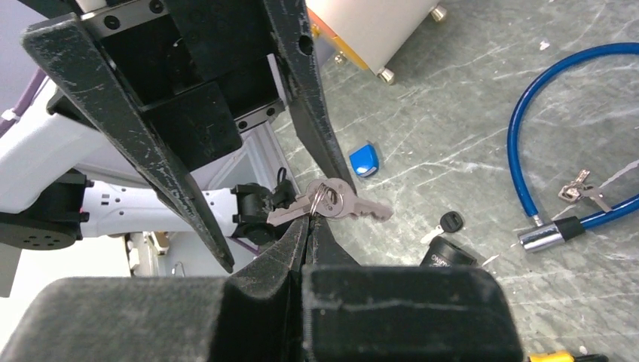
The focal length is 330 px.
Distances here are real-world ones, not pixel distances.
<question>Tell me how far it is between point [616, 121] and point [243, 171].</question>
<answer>Looks like 67.5 cm.</answer>
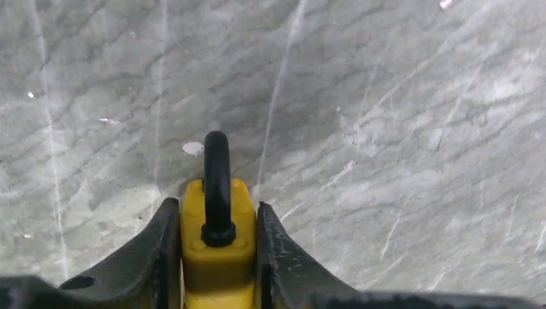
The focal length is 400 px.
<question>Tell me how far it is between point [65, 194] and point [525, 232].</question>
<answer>Looks like 24.0 cm.</answer>
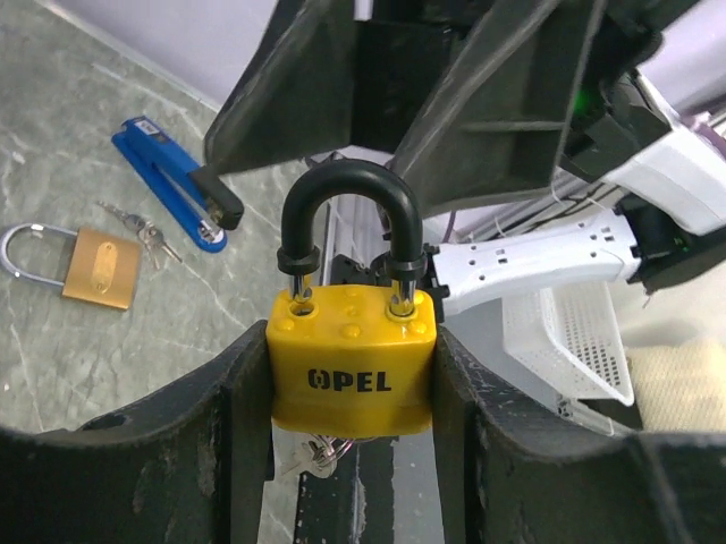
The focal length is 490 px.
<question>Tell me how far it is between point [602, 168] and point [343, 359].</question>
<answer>Looks like 23.9 cm.</answer>
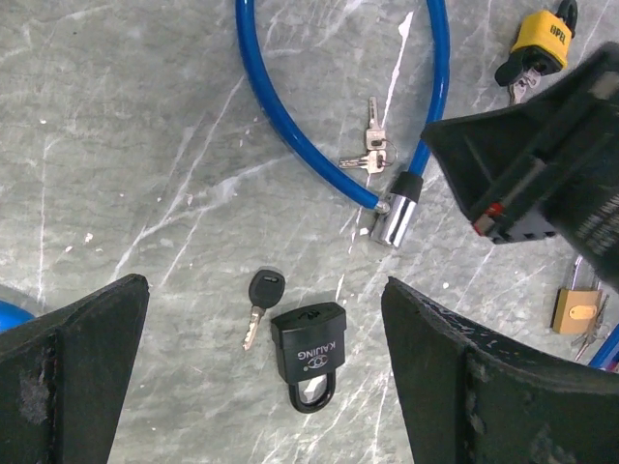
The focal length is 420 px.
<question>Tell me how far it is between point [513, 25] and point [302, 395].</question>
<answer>Looks like 37.5 cm.</answer>
